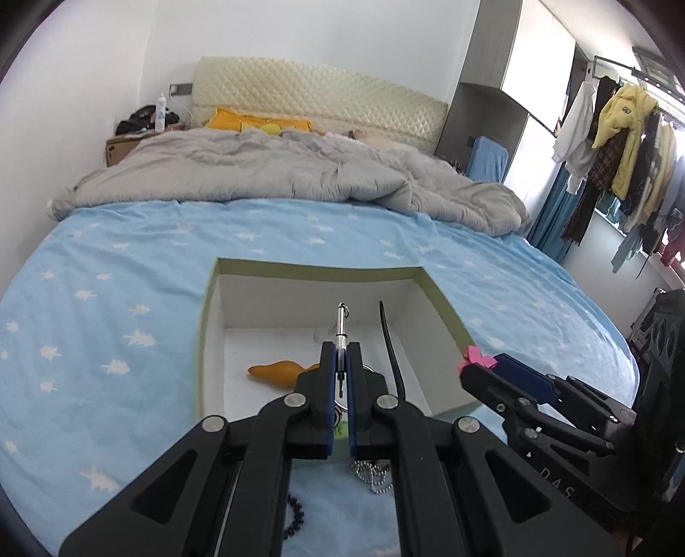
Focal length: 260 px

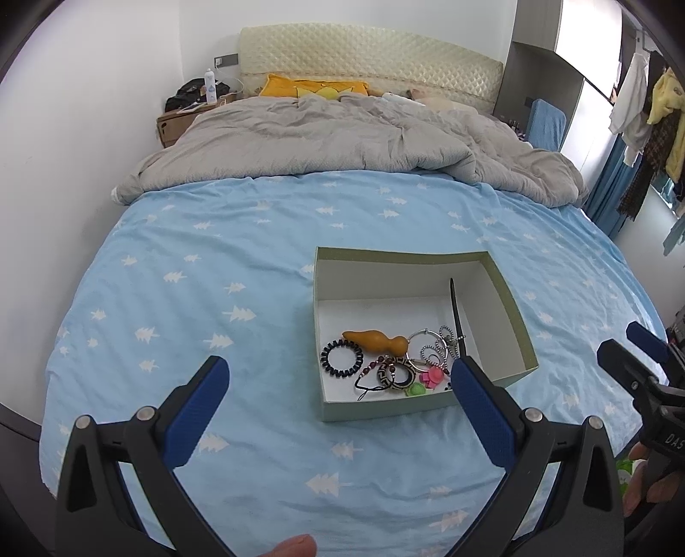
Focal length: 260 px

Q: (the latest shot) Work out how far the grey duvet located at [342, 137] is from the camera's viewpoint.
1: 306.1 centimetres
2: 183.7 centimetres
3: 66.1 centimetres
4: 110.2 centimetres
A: 3
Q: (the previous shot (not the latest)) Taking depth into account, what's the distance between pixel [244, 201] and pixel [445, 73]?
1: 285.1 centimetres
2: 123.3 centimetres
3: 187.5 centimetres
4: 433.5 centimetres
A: 3
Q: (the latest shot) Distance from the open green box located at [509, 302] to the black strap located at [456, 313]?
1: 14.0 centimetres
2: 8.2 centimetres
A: 2
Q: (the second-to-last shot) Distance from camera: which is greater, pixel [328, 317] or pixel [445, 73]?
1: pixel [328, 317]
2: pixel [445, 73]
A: 2
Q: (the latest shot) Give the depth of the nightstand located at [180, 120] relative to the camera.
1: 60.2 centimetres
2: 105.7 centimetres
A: 2
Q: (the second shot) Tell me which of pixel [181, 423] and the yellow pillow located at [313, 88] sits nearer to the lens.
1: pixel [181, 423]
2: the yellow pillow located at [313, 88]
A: 1
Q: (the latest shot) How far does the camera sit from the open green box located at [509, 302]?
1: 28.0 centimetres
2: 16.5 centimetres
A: 1
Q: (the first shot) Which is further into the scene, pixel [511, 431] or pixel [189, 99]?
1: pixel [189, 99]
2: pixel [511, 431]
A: 1
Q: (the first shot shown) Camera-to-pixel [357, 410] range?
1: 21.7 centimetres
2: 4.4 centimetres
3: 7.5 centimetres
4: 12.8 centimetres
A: 3
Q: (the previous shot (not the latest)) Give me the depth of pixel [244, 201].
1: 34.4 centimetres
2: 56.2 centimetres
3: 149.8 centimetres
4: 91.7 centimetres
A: 2
